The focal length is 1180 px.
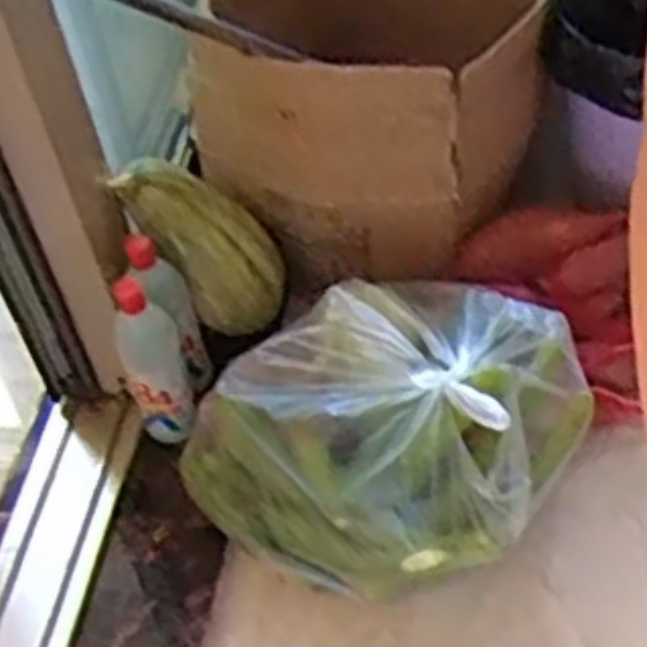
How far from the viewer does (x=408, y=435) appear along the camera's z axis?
100.4 cm

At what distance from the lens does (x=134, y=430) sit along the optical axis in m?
1.220

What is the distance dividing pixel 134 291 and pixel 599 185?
1.556ft

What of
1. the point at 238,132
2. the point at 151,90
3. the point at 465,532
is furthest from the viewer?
the point at 151,90

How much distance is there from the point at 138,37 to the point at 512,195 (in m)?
0.437

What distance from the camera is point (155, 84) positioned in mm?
1380

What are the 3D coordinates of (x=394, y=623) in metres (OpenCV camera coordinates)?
(0.064, 0.273, 1.055)

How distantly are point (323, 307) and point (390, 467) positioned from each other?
0.175m

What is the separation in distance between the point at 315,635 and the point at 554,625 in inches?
8.51

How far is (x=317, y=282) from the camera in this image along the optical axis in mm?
1293

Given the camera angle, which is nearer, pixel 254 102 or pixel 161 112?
pixel 254 102

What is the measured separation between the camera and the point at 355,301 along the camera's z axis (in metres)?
1.100

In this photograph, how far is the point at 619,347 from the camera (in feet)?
3.766

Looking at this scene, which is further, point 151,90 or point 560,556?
point 151,90

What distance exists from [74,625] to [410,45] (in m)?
0.847

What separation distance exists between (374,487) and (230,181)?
34.3 centimetres

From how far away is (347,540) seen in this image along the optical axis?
101.6 centimetres

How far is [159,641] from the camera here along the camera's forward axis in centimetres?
108.2

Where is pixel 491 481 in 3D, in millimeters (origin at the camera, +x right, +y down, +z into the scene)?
(141, 132, 974)

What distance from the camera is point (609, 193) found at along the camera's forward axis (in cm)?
119.5

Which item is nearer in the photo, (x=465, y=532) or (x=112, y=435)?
(x=465, y=532)

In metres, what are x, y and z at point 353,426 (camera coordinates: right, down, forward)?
(0.026, 0.087, 0.993)

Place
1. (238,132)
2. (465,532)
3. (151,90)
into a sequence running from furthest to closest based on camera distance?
(151,90) → (238,132) → (465,532)
